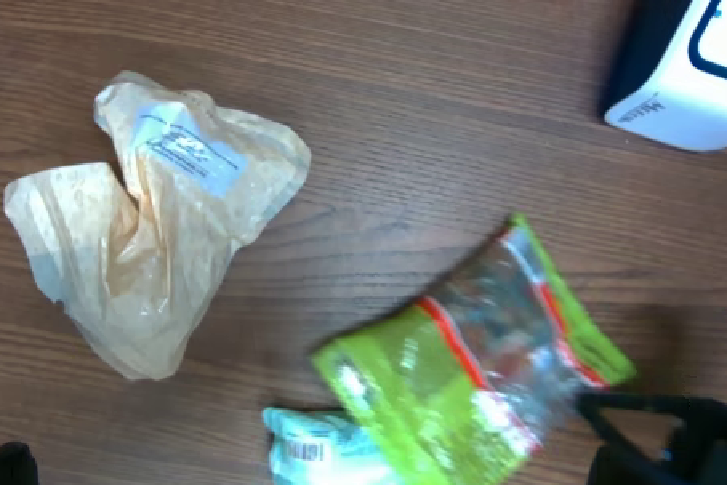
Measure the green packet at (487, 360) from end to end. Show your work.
Physical size ≈ 17.7 cm
Endpoints: (376, 443), (574, 296)
Apparent size = √((574 − 376)² + (443 − 296)²) = 247 px
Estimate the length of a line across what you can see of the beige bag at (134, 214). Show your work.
Physical size ≈ 15.9 cm
Endpoints: (68, 313), (212, 101)
Apparent size = √((212 − 68)² + (313 − 101)²) = 256 px
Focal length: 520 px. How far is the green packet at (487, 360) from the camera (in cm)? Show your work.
Depth = focal length × physical size ÷ apparent size = 520 × 17.7 ÷ 247 = 37.3 cm
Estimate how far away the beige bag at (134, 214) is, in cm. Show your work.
Depth = focal length × physical size ÷ apparent size = 520 × 15.9 ÷ 256 = 32.3 cm
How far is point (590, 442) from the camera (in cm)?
39.4
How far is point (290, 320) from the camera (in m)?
0.37
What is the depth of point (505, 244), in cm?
36.6
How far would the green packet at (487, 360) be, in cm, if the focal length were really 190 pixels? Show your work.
Depth = focal length × physical size ÷ apparent size = 190 × 17.7 ÷ 247 = 13.6 cm
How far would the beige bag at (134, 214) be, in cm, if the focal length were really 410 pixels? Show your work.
Depth = focal length × physical size ÷ apparent size = 410 × 15.9 ÷ 256 = 25.5 cm
